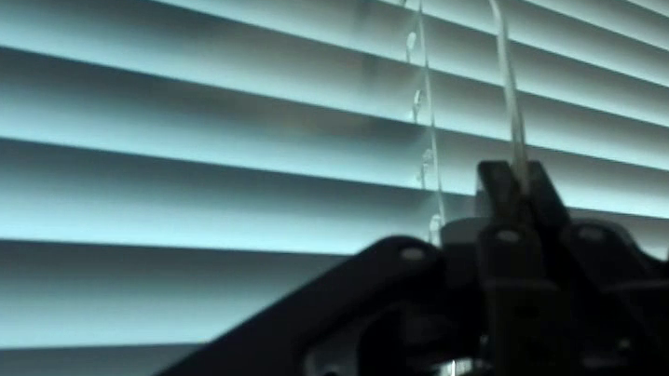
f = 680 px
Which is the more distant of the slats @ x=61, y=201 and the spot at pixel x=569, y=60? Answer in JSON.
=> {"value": "spot at pixel x=569, y=60"}
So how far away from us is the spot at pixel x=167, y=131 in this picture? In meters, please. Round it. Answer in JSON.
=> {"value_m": 0.19}
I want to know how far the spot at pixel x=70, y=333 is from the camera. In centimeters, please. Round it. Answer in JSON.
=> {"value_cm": 17}
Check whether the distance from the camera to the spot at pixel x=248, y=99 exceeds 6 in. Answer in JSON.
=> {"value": true}
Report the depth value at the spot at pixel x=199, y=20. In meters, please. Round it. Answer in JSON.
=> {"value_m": 0.20}
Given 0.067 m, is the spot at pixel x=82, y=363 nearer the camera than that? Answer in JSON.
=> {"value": false}
